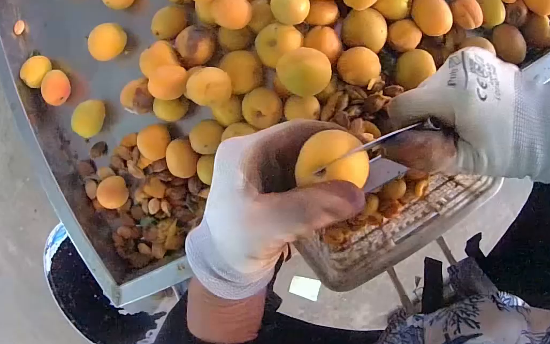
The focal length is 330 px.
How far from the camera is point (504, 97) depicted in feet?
0.510

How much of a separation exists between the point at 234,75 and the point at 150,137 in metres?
0.119

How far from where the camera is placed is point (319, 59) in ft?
0.872

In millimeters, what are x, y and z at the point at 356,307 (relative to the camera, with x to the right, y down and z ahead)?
(230, 379, 844)

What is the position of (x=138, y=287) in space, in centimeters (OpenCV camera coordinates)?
(-16.1, 13.8, 34.9)

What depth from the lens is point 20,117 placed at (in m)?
0.326

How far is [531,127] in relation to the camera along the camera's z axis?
0.152 m

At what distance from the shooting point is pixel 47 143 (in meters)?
0.350

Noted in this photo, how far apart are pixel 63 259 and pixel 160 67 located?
47.5 centimetres

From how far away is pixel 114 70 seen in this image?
1.175 feet

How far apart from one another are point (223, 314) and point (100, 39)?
31.6 cm

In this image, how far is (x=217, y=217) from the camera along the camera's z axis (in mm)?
198

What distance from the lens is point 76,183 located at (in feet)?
1.236

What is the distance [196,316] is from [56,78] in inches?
13.28

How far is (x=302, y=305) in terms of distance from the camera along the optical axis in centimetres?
86.3

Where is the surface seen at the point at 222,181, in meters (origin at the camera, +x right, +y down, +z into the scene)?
(-0.033, 0.006, 0.203)
